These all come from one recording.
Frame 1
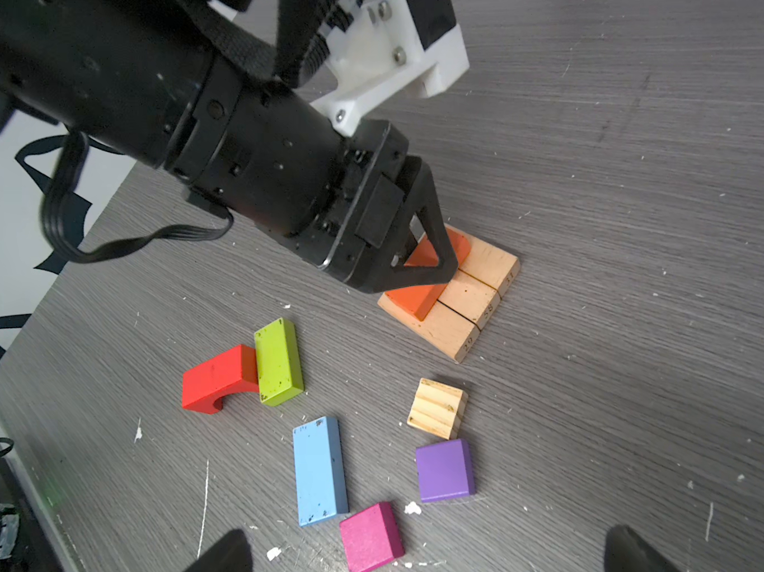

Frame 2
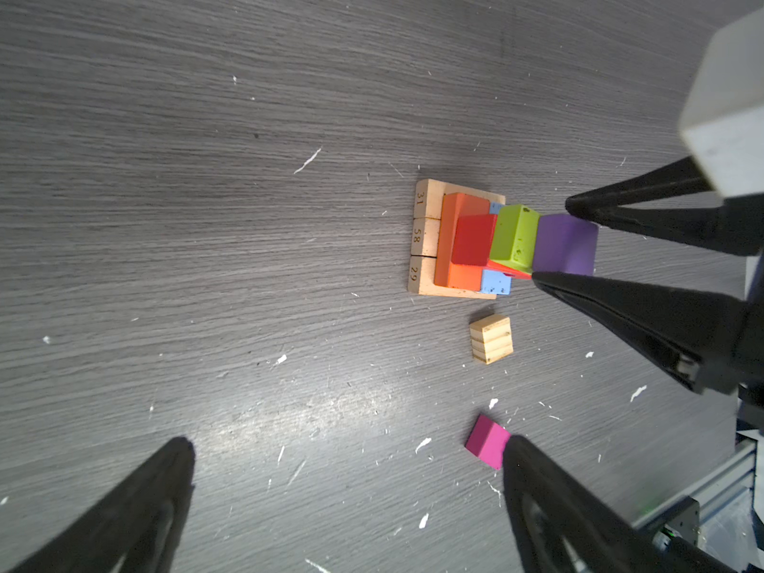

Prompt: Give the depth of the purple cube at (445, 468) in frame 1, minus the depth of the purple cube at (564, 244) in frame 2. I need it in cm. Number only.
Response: 4.7

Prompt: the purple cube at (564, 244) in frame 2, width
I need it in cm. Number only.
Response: 3.3

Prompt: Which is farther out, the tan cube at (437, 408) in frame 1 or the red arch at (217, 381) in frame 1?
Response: red arch

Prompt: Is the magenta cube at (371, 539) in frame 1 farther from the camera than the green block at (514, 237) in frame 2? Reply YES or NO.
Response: YES

